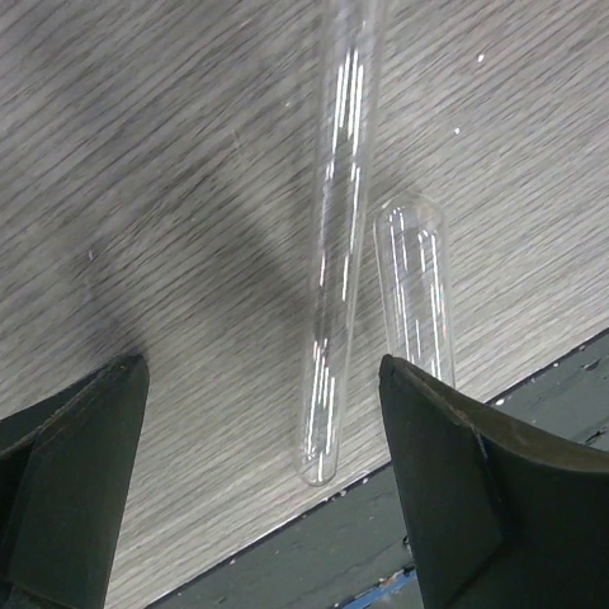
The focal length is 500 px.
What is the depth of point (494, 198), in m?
0.15
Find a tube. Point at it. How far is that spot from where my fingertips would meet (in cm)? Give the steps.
Where the fingertips would meet: pixel (261, 368), depth ≈ 14.9 cm
Tube: pixel (352, 45), depth ≈ 12.4 cm
Ahead = object depth − fingertip depth = 12.4 − 14.9 = -2.5 cm
Right of the fingertips ≈ 2.3 cm
Down from the fingertips ≈ -8.4 cm
Straight-line distance = √(ahead² + right² + down²) = √((-2.5)² + 2.3² + (-8.4)²) = 9.1 cm
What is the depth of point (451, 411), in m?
0.10
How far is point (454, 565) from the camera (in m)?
0.09
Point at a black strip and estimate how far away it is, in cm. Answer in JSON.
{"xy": [320, 561], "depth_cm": 20.3}
